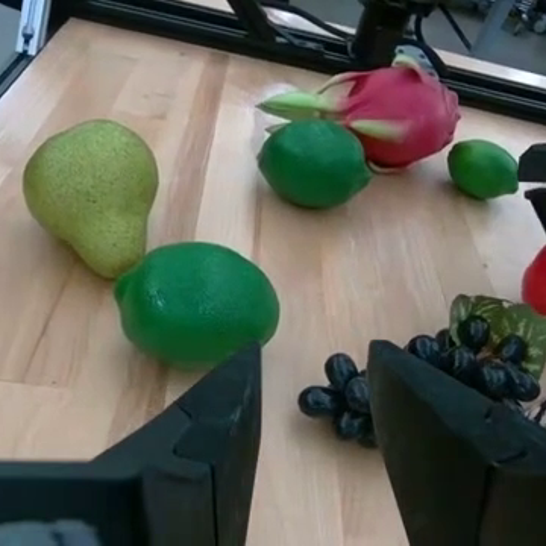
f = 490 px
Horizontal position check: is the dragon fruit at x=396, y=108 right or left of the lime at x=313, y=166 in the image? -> right
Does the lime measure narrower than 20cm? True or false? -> true
